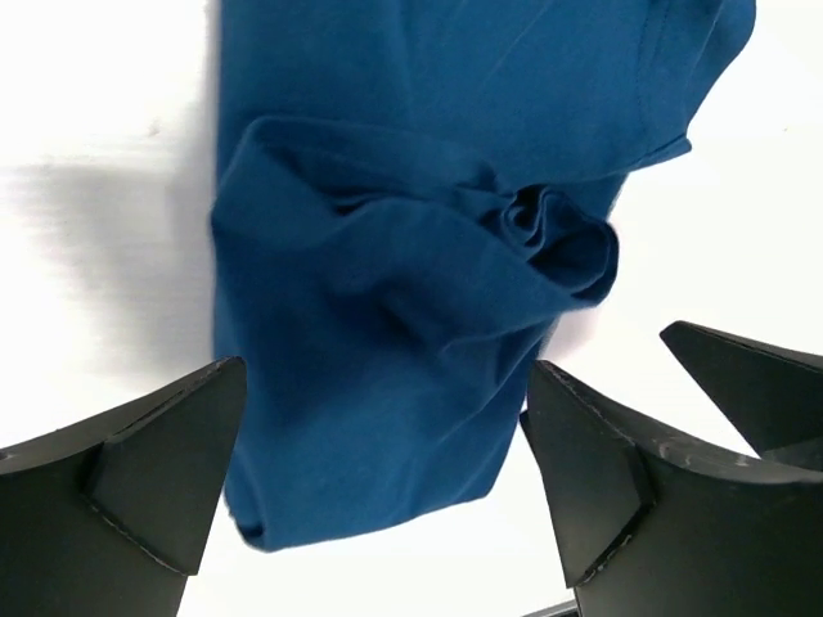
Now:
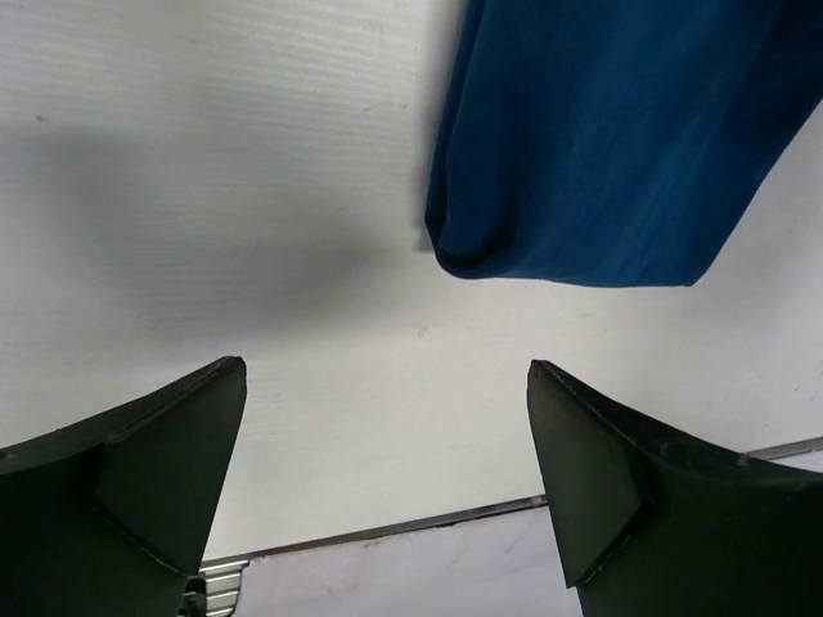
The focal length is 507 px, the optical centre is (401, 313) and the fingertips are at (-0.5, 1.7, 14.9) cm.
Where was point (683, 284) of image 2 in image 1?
[470, 499]
